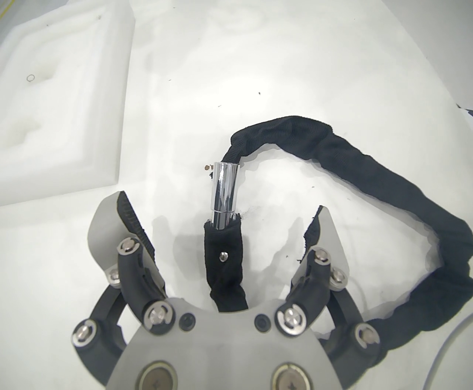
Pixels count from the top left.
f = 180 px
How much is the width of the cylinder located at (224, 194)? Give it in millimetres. 17
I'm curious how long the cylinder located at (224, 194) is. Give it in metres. 0.047
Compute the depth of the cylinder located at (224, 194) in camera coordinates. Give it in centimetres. 12.1
